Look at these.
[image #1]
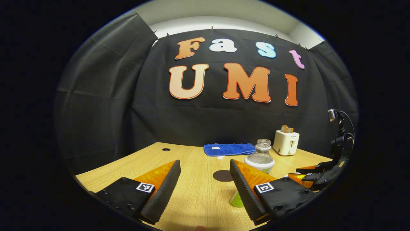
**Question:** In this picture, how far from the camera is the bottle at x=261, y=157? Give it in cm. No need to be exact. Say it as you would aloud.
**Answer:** fifteen centimetres

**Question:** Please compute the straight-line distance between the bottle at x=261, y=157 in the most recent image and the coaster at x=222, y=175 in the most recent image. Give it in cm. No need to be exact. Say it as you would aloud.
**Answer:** twenty-seven centimetres

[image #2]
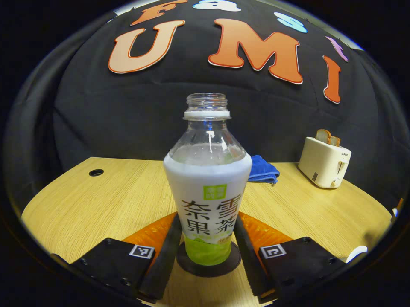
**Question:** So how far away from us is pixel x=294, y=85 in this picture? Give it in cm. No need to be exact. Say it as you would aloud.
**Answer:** thirty-nine centimetres

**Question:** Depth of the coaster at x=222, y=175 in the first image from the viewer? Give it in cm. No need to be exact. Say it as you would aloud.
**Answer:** thirty-four centimetres

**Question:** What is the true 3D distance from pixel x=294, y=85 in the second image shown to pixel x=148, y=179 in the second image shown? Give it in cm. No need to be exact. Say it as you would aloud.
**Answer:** sixty-four centimetres

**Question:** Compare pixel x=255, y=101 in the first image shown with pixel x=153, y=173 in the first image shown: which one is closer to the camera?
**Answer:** pixel x=153, y=173 in the first image shown

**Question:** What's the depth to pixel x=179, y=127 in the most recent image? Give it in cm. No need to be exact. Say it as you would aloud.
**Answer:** forty-four centimetres

